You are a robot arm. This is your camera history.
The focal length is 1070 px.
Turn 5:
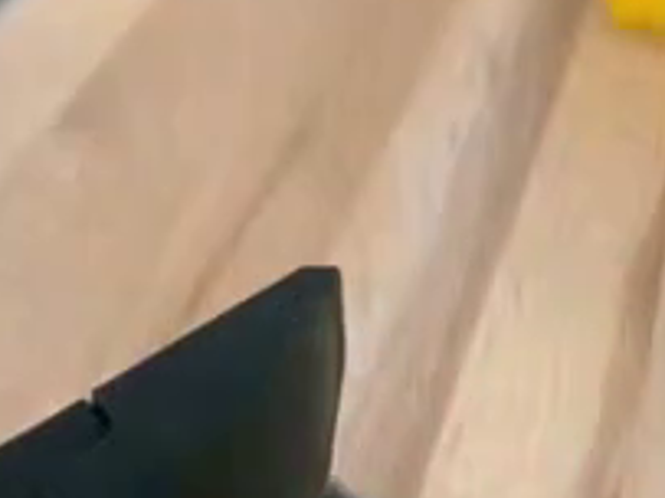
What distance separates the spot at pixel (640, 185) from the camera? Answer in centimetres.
32.3
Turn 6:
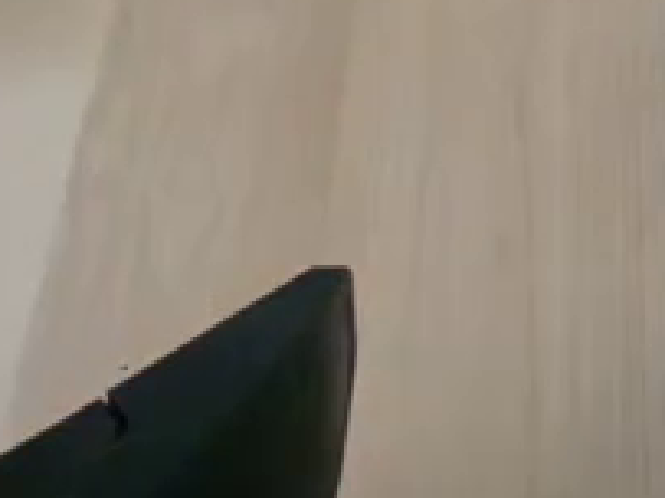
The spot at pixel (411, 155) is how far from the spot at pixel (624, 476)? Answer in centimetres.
5.6
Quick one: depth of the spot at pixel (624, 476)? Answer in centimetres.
12.7
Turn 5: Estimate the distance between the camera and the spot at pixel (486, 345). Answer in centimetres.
28.4
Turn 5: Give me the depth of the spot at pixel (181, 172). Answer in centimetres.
31.5
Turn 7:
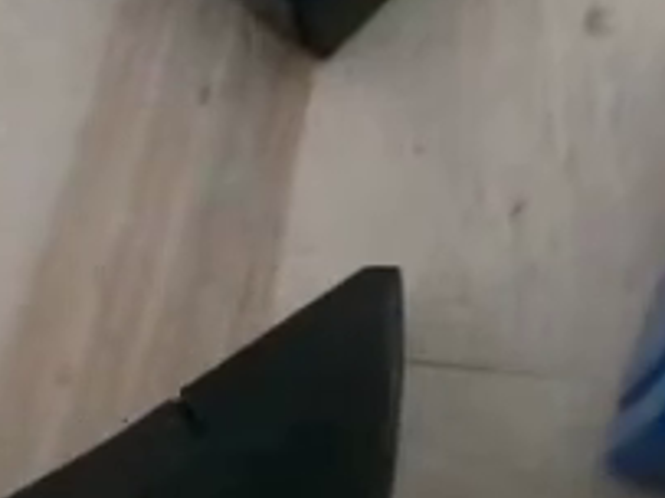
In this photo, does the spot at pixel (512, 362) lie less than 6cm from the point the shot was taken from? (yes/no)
no
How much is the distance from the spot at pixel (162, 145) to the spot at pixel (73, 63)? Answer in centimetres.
1.5
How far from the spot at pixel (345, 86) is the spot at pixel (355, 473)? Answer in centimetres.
4.8
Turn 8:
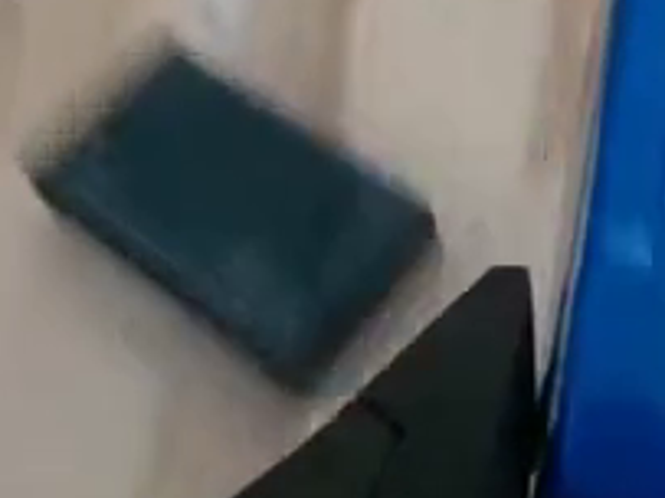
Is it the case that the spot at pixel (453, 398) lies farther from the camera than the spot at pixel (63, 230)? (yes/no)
no
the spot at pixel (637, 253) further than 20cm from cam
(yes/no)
no
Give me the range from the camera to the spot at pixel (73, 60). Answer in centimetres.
21.0
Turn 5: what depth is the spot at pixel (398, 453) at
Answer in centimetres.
26.3
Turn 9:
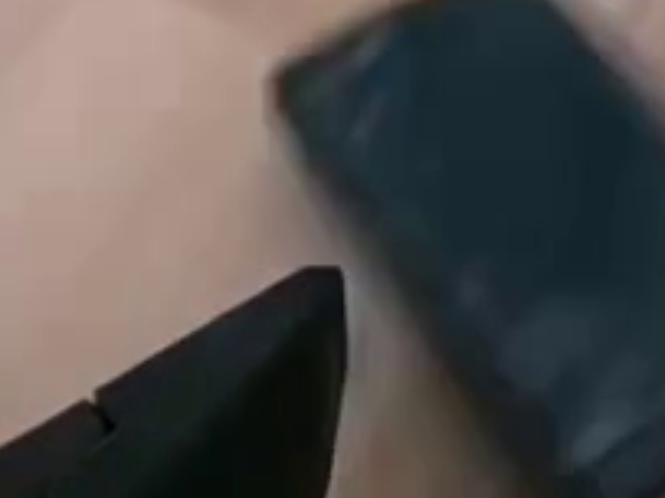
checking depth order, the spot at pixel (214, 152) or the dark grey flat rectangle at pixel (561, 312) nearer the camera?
dark grey flat rectangle at pixel (561, 312)
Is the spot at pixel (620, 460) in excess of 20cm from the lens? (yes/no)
no
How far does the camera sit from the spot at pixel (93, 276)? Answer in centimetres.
13.0
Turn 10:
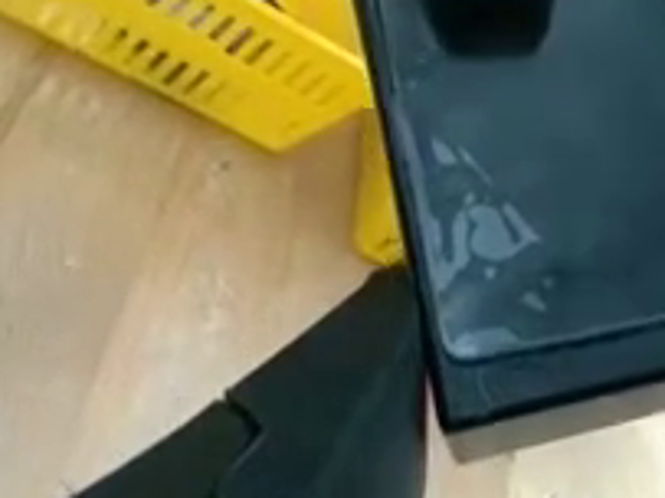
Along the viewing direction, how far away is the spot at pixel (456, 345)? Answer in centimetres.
9.1
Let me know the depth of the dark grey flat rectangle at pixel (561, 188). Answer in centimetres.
9.4
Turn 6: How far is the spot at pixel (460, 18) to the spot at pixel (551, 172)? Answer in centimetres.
3.2
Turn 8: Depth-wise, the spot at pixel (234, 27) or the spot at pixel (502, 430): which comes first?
spot at pixel (502, 430)
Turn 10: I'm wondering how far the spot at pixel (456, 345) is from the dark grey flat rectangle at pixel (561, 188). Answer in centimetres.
1.7
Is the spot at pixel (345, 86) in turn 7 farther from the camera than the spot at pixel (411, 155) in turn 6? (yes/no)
no
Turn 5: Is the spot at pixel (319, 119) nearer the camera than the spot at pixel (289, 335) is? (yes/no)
no
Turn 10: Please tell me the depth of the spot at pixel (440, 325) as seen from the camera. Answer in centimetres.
9.1
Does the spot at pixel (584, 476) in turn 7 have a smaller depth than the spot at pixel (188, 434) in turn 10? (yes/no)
no
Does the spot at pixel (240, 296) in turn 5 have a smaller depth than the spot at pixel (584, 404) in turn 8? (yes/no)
no
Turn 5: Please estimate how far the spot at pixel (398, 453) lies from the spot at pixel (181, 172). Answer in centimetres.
10.6
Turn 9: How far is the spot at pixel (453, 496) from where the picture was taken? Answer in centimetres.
11.0
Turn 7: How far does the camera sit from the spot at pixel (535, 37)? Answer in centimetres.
11.9
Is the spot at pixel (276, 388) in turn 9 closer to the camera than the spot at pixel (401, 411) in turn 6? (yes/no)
yes
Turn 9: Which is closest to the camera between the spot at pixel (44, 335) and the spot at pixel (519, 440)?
spot at pixel (519, 440)
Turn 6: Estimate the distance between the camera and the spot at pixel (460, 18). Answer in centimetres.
16.3
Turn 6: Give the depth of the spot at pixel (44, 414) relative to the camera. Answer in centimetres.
16.5
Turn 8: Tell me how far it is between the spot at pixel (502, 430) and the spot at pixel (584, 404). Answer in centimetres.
0.7
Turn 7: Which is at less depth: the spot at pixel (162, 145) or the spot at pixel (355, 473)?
spot at pixel (355, 473)
